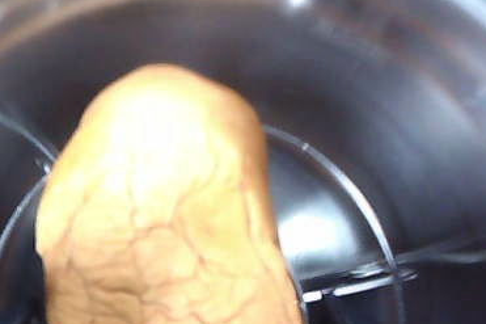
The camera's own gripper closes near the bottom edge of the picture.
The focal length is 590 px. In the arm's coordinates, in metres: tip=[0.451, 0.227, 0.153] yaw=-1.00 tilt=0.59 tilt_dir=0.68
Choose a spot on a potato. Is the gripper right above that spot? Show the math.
Potato: at (176, 278)
Where the gripper would land: (182, 314)
Error right in the image: about 0.000 m
Error up in the image: about 0.007 m
Image right, in the arm's axes = (cos(yaw), sin(yaw)) = (cos(-1.00), sin(-1.00)) = (0.540, -0.841)
Image up, in the arm's axes = (-sin(yaw), cos(yaw)) = (0.841, 0.540)
Move = error right * image right + error up * image up = 0.000 * (0.540, -0.841) + 0.007 * (0.841, 0.540) = (0.006, 0.004) m
New position = tip + move = (0.451, 0.227) + (0.006, 0.004) = (0.457, 0.231) m
Distance to move = sqrt(0.006^2 + 0.004^2) = 0.007 m
Lined up (within 0.02 m)? 0.007 < 0.02, so yes
